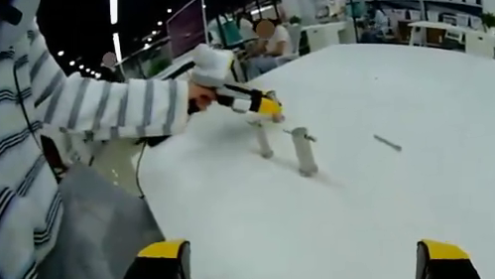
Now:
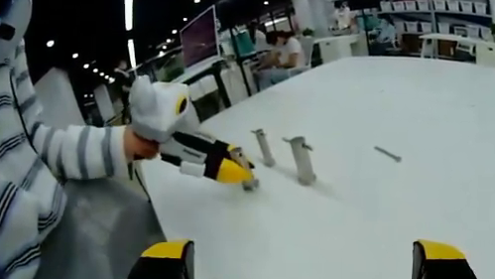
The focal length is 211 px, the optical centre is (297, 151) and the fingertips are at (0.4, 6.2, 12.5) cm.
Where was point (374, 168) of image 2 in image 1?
[373, 158]
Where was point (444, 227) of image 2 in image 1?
[443, 220]
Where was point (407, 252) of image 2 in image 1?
[409, 250]
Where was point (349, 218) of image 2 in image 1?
[353, 210]
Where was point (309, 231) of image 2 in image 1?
[315, 224]
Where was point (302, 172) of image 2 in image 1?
[303, 163]
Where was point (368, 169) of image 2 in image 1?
[368, 158]
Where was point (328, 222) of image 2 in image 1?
[333, 215]
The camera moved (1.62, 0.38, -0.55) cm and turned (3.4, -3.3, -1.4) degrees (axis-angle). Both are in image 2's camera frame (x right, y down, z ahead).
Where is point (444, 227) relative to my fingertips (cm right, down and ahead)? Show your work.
In image 1: (443, 220)
Lens distortion: too large to triangulate
Depth by eye ≈ 16.6 cm
Right of the camera ≈ 15.1 cm
Down from the camera ≈ 7.8 cm
From the fingertips = (right, down, depth) - fingertips = (15.1, 7.8, 16.6) - (0.4, 6.2, 12.5) = (14.7, 1.6, 4.1) cm
Between the fingers? no
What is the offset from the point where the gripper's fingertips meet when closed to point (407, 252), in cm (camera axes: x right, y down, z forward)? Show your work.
In image 1: (409, 250)
Lens distortion: too large to triangulate
Depth by eye ≈ 16.0 cm
Right of the camera ≈ 10.2 cm
Down from the camera ≈ 9.4 cm
From the fingertips = (right, down, depth) - fingertips = (10.2, 9.4, 16.0) - (0.4, 6.2, 12.5) = (9.8, 3.2, 3.5) cm
Between the fingers? no
